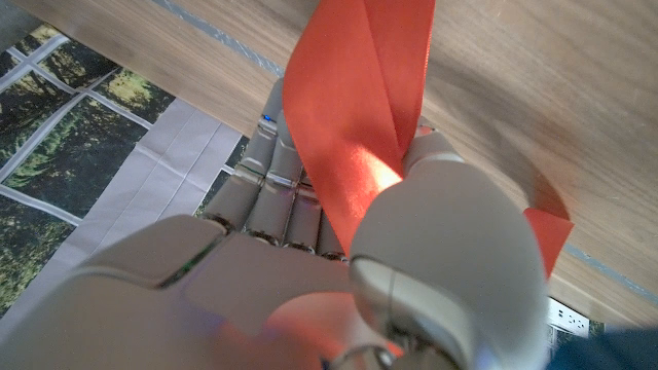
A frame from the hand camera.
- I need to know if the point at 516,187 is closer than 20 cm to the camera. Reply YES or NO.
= NO.
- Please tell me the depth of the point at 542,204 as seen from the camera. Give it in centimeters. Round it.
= 28
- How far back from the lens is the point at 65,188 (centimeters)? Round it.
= 41
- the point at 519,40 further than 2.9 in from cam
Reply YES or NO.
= YES.
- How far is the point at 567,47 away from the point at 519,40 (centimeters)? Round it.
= 3
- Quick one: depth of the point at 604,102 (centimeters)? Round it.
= 16
